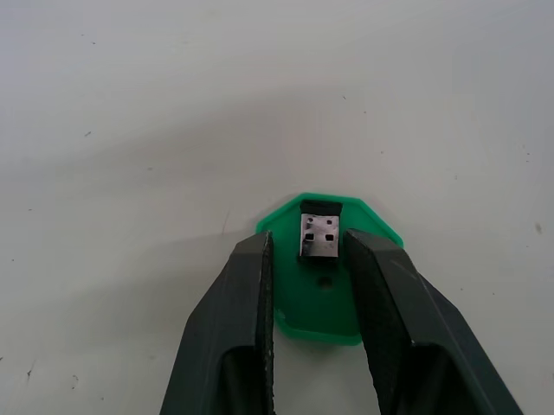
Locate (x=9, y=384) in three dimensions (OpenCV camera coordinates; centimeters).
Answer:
(-8.1, 5.2, 10.1)

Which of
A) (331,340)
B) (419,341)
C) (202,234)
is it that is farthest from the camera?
(202,234)

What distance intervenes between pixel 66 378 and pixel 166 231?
54mm

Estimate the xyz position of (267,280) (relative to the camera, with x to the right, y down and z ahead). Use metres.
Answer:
(-0.003, 0.016, 0.080)

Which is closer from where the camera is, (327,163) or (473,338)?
(473,338)

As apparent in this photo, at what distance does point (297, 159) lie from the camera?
13.7 cm

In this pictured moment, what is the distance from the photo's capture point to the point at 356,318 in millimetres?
97

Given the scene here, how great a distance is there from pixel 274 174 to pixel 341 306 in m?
0.058

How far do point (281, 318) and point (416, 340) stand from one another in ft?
0.151

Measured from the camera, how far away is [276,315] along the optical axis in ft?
0.323

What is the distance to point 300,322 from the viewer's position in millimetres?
97

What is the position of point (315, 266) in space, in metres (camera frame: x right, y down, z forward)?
(0.011, 0.018, 0.106)

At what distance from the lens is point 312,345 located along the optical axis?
0.098 meters

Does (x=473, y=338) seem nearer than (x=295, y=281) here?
Yes

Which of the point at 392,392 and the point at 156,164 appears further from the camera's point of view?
the point at 156,164

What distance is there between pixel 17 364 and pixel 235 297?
0.284 feet

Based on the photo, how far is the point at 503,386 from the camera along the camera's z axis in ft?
0.182

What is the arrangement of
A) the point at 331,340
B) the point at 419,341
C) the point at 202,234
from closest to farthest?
the point at 419,341, the point at 331,340, the point at 202,234

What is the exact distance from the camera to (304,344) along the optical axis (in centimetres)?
9.8

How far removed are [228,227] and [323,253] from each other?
0.038 m

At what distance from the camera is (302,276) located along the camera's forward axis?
0.343 ft

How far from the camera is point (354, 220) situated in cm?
11.5
